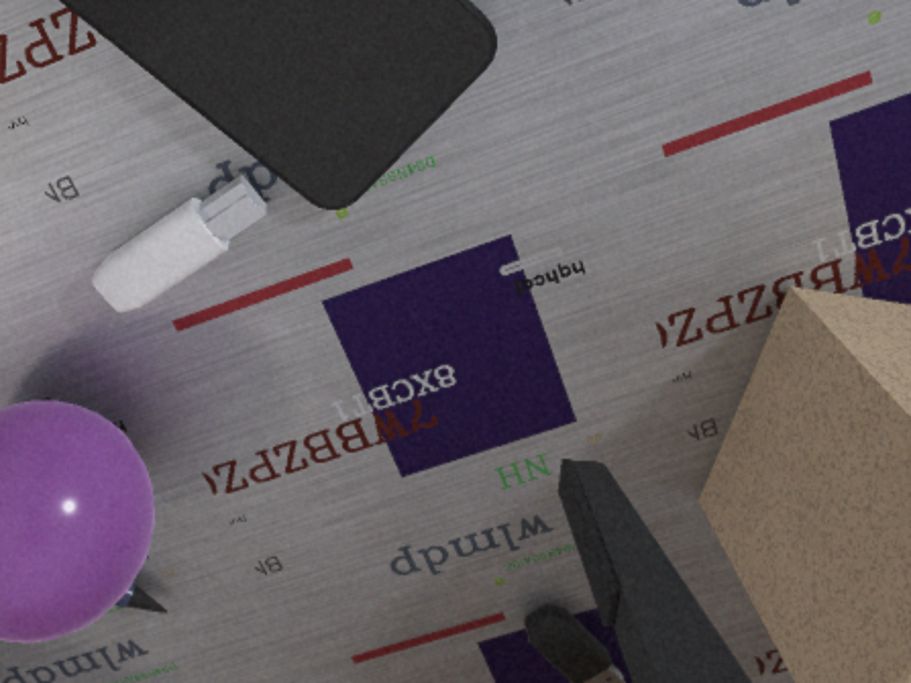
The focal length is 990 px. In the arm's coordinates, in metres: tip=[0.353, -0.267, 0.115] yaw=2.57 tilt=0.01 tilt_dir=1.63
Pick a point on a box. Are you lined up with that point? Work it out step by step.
Box: pixel (852, 498)
Going straight down, the gripper lands at: (272, 94)
Error right in the picture ≈ 0.146 m
Error up in the picture ≈ -0.089 m
Picture right, in the arm's axes = (cos(yaw), sin(yaw)) = (cos(2.57), sin(2.57)) = (-0.841, 0.541)
Picture up, in the arm's axes = (-sin(yaw), cos(yaw)) = (-0.541, -0.841)
Move = error right * picture right + error up * picture up = 0.146 * (-0.841, 0.541) + (-0.089) * (-0.541, -0.841) = (-0.075, 0.154) m
New position = tip + move = (0.353, -0.267) + (-0.075, 0.154) = (0.278, -0.113) m
Length of the move = sqrt((-0.075)^2 + 0.154^2) = 0.171 m
Lined up (within 0.02 m)? 0.171 >= 0.02, so no
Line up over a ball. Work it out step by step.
Ball: pixel (35, 520)
Going straight down, the gripper lands at: (272, 94)
Error right in the picture ≈ -0.061 m
Error up in the picture ≈ -0.099 m
Picture right, in the arm's axes = (cos(yaw), sin(yaw)) = (cos(2.57), sin(2.57)) = (-0.841, 0.541)
Picture up, in the arm's axes = (-sin(yaw), cos(yaw)) = (-0.541, -0.841)
Move = error right * picture right + error up * picture up = -0.061 * (-0.841, 0.541) + (-0.099) * (-0.541, -0.841) = (0.105, 0.050) m
New position = tip + move = (0.353, -0.267) + (0.105, 0.050) = (0.458, -0.217) m
Length of the move = sqrt(0.105^2 + 0.050^2) = 0.116 m
Lined up before the move (within 0.02 m)? 0.116 >= 0.02, so no
